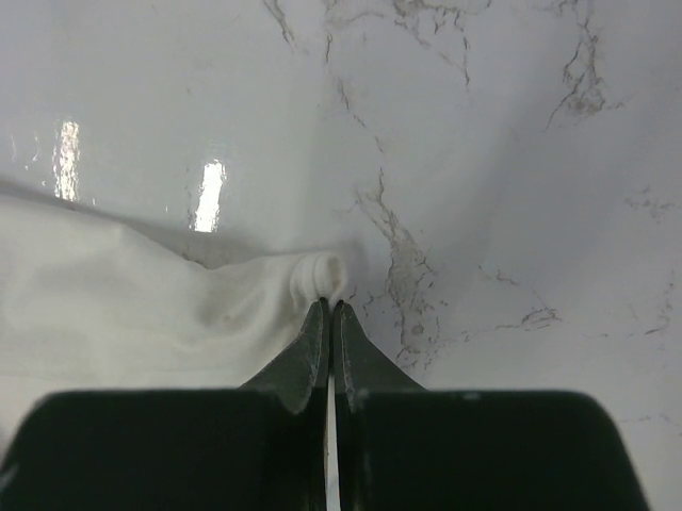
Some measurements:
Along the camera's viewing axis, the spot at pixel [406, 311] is 15.4 centimeters out.
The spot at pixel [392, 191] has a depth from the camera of 14.3 centimeters.
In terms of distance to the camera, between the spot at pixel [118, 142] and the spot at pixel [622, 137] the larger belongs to the spot at pixel [118, 142].
